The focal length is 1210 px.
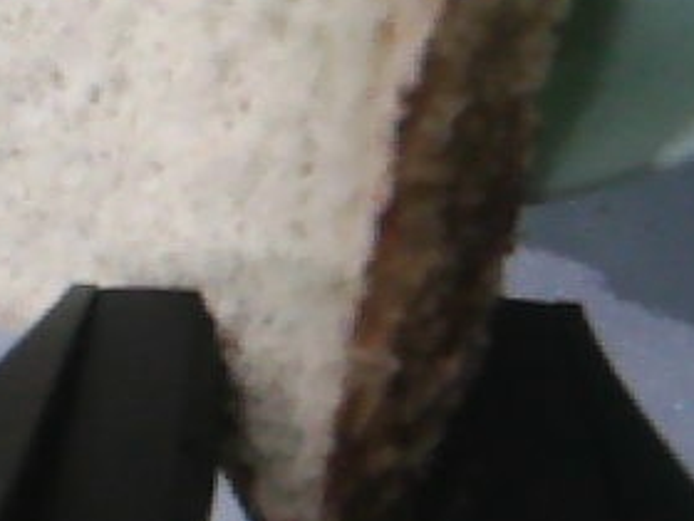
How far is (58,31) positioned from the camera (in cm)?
12.2

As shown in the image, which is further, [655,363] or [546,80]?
[655,363]

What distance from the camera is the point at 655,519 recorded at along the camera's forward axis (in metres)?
0.086

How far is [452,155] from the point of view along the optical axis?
0.315 feet

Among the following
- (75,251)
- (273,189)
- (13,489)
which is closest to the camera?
(13,489)

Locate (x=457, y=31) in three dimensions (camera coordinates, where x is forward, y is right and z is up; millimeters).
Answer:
(92, 8, 17)

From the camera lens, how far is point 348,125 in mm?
98

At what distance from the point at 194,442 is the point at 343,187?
0.024 meters

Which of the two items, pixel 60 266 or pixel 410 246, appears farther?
pixel 60 266

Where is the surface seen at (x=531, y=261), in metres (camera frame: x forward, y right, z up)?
(0.143, 0.021, 0.000)

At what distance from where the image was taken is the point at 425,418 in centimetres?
10.5

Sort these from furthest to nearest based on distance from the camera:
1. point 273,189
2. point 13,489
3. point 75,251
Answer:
point 75,251 → point 273,189 → point 13,489

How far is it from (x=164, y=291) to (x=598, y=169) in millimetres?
41

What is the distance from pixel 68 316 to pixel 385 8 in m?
0.039

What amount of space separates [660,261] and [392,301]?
1.74 inches

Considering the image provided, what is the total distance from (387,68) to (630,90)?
0.024 metres

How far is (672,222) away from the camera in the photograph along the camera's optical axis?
0.421ft

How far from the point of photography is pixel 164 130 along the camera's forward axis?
11.4cm

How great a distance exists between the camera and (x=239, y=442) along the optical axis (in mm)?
113

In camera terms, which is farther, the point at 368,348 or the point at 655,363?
the point at 655,363

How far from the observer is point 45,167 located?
0.420ft

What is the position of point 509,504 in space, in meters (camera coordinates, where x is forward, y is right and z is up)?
(0.088, 0.011, -0.017)
